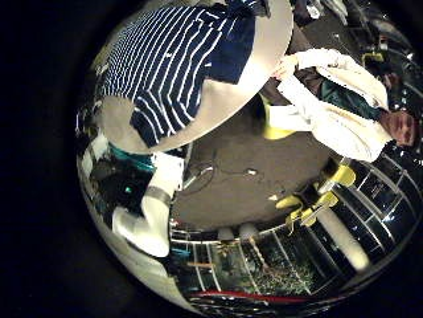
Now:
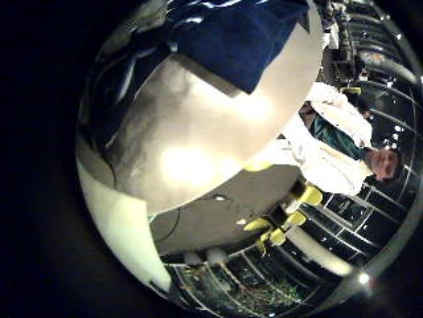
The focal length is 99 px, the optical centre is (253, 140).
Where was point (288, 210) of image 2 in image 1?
[321, 190]
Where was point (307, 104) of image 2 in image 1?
[312, 70]
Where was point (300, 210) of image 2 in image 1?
[333, 191]
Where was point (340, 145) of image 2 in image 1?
[351, 106]
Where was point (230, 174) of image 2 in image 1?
[232, 115]
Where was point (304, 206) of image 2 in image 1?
[337, 186]
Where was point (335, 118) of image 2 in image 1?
[342, 79]
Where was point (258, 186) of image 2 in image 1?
[288, 161]
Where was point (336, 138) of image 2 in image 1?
[346, 100]
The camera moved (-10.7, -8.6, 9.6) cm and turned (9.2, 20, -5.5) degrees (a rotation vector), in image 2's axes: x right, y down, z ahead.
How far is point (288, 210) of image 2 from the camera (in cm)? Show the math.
In image 1: (321, 190)
Lens distortion: too large to triangulate
Estimated depth ≈ 267.7 cm
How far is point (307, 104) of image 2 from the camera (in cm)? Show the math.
In image 1: (312, 70)
Lens distortion: too large to triangulate
Estimated depth ≈ 47.9 cm
